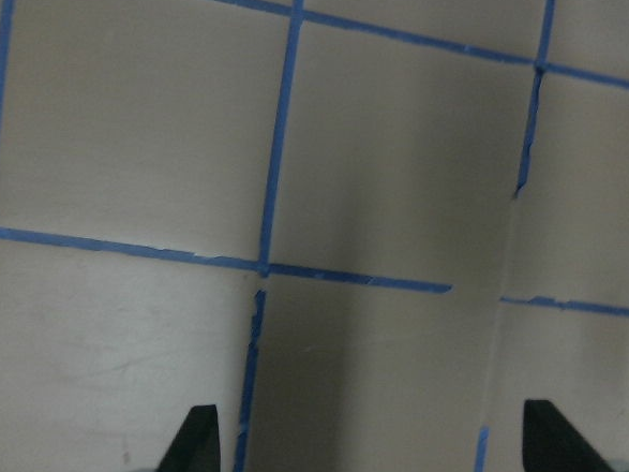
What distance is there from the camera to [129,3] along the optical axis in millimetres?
440

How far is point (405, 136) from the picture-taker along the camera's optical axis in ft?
1.563

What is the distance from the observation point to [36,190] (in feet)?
1.444

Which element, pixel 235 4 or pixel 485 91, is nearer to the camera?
pixel 235 4

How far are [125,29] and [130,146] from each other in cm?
10.2

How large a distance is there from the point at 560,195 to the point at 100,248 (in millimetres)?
448

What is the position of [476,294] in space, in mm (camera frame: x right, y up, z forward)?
(162, -59, 493)

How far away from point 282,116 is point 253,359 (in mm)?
229

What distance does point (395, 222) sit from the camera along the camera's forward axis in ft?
1.574

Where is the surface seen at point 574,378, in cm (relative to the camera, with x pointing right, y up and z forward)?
(27.2, -14.8, 51.1)

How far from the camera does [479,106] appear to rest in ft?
1.586

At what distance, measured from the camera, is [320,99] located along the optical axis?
46.5 cm

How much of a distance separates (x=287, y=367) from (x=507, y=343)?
223mm

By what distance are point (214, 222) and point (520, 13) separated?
0.360 metres

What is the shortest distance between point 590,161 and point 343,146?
0.846 feet

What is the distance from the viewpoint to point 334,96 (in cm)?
46.6

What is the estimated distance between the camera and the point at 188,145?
45.3 cm

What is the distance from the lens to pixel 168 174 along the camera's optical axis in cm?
45.2

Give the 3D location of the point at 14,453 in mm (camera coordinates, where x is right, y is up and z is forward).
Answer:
(-269, -194, 451)

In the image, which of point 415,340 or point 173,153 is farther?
point 415,340

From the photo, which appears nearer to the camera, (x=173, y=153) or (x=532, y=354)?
(x=173, y=153)
